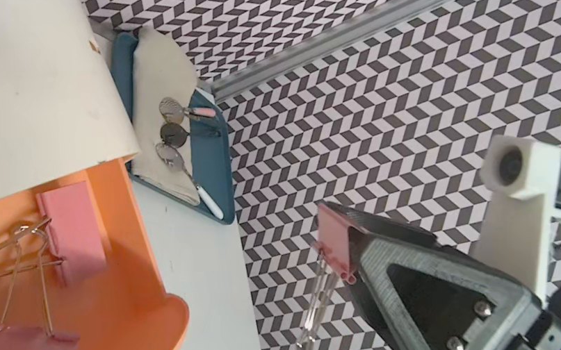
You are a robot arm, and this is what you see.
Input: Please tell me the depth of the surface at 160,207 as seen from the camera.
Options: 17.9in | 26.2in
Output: 26.2in
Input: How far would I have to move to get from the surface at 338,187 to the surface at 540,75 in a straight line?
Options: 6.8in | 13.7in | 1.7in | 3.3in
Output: 13.7in
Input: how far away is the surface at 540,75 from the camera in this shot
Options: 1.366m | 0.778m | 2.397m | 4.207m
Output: 0.778m
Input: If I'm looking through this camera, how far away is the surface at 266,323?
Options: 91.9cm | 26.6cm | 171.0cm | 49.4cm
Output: 91.9cm
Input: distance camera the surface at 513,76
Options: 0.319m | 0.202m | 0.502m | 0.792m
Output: 0.792m
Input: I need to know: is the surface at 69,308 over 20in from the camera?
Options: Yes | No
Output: No
